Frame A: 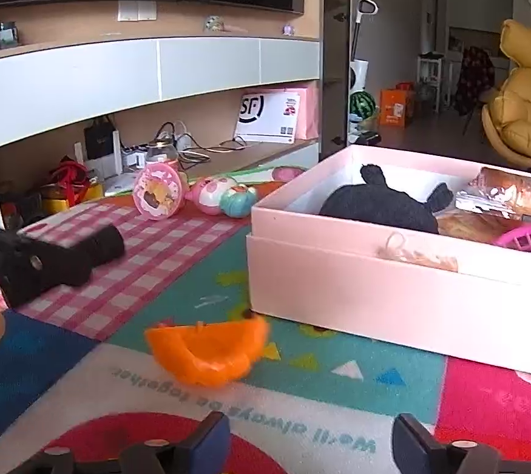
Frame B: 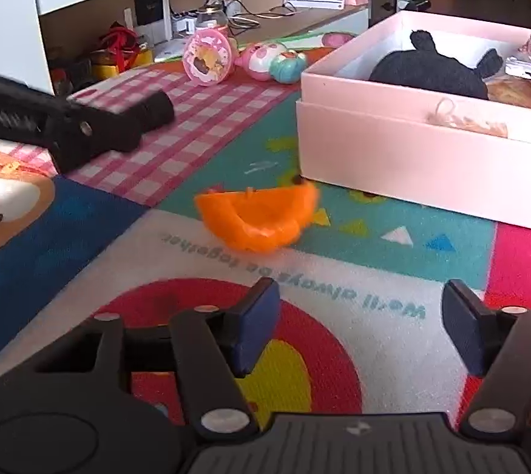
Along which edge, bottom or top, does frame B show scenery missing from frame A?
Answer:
Bottom.
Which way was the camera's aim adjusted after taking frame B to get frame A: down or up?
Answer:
Up.
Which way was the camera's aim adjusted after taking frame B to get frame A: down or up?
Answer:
Up.
